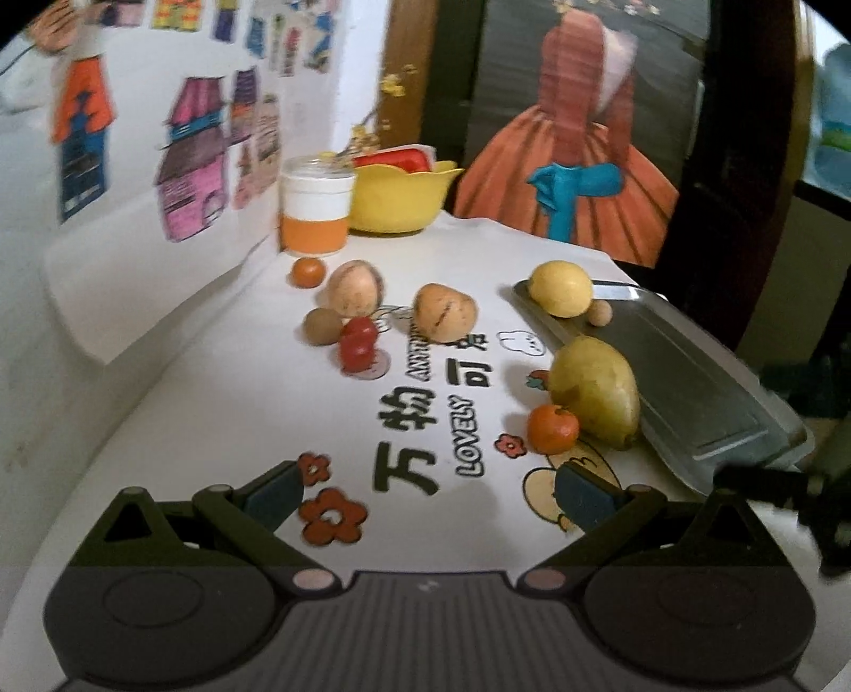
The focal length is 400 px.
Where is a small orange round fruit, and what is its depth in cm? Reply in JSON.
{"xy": [551, 428], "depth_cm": 20.4}
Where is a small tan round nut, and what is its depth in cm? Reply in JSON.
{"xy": [598, 315], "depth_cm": 35.3}
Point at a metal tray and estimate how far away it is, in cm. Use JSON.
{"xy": [707, 414], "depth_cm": 25.9}
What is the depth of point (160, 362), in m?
0.216
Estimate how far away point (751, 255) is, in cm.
69.6
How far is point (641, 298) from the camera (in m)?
0.433
